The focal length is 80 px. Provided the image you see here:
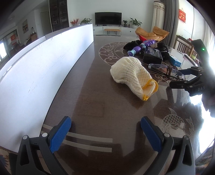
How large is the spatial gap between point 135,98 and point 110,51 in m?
0.19

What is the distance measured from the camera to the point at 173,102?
4.95 inches

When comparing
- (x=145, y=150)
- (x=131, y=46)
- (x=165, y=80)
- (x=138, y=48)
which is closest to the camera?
(x=145, y=150)

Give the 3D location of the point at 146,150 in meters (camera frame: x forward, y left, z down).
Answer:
(0.080, -0.054, 0.075)

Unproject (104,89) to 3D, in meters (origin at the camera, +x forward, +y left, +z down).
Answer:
(0.148, 0.001, -0.008)

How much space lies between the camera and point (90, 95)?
0.455 feet

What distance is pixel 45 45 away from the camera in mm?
86

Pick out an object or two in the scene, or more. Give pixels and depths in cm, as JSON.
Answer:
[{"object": "desk", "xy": [87, 102], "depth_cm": 13.1}, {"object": "cream glove", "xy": [132, 76], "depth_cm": 12.6}]

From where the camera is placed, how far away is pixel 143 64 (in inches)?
8.07

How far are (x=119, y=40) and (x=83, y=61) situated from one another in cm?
28.6

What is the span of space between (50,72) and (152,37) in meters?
1.96

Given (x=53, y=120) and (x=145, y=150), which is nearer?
(x=145, y=150)

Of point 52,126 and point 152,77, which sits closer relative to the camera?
point 52,126

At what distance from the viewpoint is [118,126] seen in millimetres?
105

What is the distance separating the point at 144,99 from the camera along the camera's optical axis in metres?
0.12

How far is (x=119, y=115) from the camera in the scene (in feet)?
0.38

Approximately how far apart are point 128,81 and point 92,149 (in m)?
0.11

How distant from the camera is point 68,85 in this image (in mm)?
155
